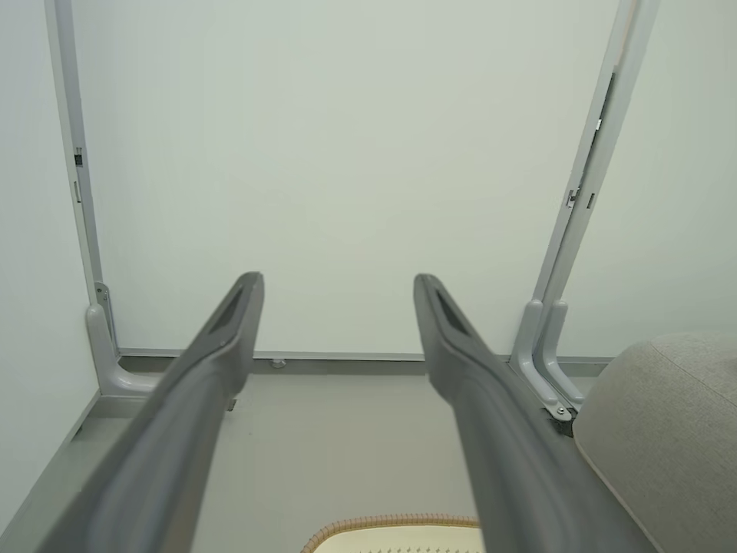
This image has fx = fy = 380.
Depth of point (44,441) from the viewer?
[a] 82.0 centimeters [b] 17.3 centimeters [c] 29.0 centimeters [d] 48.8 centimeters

d

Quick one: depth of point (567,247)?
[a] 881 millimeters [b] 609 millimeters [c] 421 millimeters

a

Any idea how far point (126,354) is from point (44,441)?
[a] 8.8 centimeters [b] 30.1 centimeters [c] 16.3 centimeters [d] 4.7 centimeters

b

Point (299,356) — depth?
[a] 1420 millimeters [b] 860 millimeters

b

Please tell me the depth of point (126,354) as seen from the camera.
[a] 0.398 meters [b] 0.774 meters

b

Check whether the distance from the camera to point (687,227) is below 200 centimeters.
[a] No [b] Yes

b

